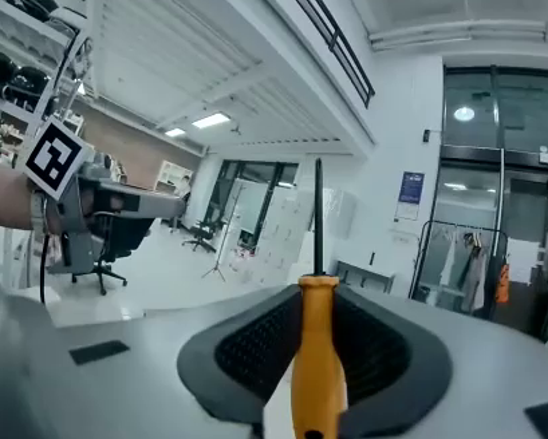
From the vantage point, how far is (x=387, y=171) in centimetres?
248.2

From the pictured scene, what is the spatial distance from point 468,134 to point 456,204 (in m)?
1.10

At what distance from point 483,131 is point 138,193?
360.0cm

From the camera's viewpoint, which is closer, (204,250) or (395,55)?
(395,55)

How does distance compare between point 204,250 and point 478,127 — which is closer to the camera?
point 478,127

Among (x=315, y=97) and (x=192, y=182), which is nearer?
(x=315, y=97)

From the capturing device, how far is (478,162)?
176.1 cm

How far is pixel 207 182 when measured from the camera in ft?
19.48

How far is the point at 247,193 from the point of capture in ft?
16.53

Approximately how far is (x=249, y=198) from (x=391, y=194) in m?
3.31

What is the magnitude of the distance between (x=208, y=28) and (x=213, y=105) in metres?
1.76

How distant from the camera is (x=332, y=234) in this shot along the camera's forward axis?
2.57 meters

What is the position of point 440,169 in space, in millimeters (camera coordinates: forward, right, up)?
(2154, 2276, 650)

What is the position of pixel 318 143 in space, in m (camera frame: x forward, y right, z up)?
(3.386, 0.760, 1.349)

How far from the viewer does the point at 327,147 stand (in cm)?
323.6

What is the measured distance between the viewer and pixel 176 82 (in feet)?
9.04

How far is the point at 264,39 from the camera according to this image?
1215 millimetres

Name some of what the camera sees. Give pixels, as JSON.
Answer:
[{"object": "orange handle", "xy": [315, 368]}]
